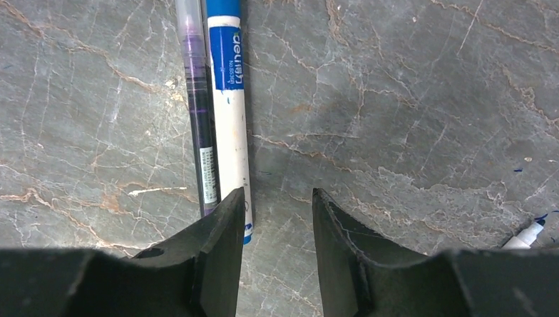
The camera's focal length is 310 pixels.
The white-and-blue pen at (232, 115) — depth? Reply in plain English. In this image, the depth of the white-and-blue pen at (232, 115) is roughly 148 millimeters.
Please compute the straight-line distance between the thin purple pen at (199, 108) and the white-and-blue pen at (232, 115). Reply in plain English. A string stretched from the thin purple pen at (199, 108) to the white-and-blue pen at (232, 115) would measure 17 millimeters.
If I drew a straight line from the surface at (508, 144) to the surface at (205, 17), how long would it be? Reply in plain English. From the surface at (508, 144) to the surface at (205, 17) it is 165 millimeters.
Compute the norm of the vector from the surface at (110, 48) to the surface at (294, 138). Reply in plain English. The surface at (294, 138) lies at a distance from the surface at (110, 48) of about 103 millimeters.
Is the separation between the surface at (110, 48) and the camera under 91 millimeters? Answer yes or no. No.
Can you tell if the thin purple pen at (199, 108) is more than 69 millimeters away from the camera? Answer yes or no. Yes.
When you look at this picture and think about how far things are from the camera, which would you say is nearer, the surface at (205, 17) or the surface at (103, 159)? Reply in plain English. Looking at the surface at (205, 17) and the surface at (103, 159), what sits nearer the lens is the surface at (205, 17).
